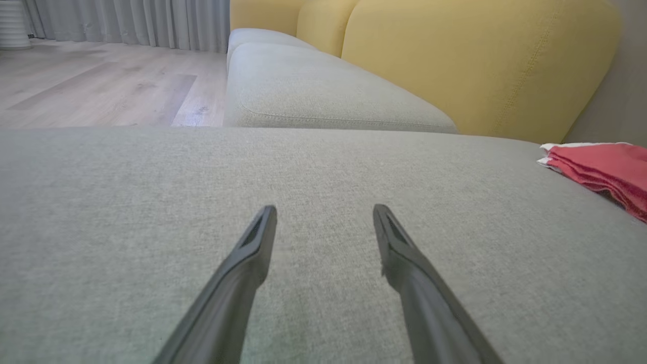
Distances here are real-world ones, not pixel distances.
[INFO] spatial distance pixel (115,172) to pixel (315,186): 13.7 centimeters
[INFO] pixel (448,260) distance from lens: 14.1 centimeters
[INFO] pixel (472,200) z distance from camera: 20.0 centimeters
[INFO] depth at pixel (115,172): 16.4 centimeters
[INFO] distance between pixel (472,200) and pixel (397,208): 7.5 centimeters
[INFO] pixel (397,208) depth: 17.4 centimeters
